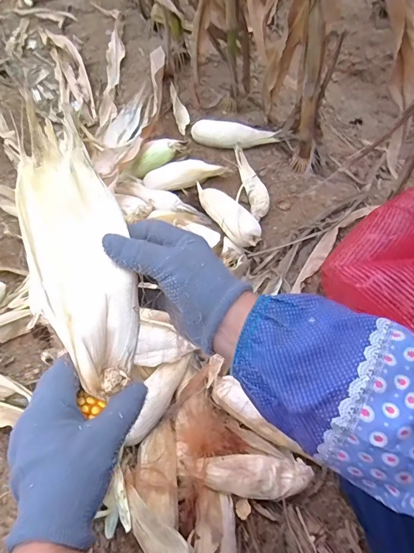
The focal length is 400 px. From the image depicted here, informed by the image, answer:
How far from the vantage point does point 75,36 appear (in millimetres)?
1656

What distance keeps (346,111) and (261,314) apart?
1260 mm

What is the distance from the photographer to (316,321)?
0.931 feet

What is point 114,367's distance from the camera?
0.32m

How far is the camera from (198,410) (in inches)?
26.84

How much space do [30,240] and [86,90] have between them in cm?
130.5

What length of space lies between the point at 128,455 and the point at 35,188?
0.52m

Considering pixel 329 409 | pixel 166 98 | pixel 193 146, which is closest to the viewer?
pixel 329 409

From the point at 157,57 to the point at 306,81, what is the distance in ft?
2.11

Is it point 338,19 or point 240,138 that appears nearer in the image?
point 240,138

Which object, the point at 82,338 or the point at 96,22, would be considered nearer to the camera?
the point at 82,338

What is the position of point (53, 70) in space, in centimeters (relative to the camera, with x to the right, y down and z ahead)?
(-59.8, -80.5, 157.1)

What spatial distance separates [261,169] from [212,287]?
77.7 centimetres

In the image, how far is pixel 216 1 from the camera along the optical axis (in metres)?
1.09

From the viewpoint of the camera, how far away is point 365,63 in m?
1.38

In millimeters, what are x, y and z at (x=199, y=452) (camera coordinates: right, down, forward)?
(-12, 280, 643)

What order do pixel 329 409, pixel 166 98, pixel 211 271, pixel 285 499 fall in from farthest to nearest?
1. pixel 166 98
2. pixel 285 499
3. pixel 211 271
4. pixel 329 409

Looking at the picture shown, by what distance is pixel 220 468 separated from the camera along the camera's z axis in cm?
63.1

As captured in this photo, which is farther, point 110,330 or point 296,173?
point 296,173

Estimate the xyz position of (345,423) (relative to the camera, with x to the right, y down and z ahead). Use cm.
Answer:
(8.8, 9.3, 25.6)

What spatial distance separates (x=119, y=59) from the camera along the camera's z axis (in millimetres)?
1413

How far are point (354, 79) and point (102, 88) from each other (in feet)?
2.92

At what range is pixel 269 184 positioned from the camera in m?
0.98
